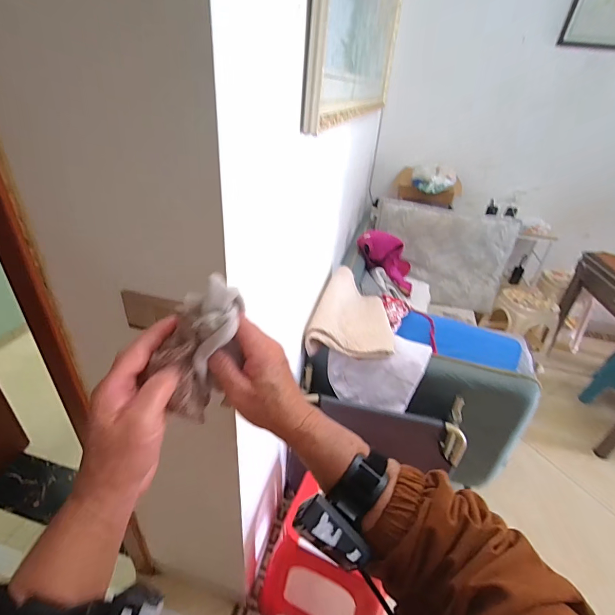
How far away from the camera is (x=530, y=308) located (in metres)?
1.982

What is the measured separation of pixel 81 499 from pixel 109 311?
0.501m

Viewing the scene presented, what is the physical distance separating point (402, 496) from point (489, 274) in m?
2.088

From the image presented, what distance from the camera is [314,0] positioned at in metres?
0.581

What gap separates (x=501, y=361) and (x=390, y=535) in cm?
137.5

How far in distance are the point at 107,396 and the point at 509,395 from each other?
1.243 metres

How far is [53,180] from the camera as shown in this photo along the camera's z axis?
555mm

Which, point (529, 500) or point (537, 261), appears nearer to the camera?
point (529, 500)

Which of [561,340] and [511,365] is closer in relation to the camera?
[511,365]

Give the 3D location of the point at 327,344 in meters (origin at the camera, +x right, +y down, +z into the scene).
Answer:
(0.067, 0.125, 1.165)

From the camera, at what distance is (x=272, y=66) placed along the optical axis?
953 mm

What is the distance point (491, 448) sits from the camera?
4.126 ft

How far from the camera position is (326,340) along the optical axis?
1.156 m

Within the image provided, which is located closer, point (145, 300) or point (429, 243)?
point (145, 300)

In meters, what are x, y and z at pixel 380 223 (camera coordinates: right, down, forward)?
(0.452, -0.518, 2.137)

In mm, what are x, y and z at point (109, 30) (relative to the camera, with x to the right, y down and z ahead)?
(-301, -423, 528)

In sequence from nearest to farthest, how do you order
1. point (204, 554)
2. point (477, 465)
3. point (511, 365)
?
point (204, 554)
point (477, 465)
point (511, 365)

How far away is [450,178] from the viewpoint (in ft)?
6.875

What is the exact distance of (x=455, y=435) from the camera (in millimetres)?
1106

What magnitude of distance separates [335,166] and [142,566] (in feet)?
4.927

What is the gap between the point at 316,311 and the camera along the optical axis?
1.247 meters

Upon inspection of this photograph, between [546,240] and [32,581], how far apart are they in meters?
2.659

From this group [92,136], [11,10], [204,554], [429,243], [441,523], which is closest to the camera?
[441,523]
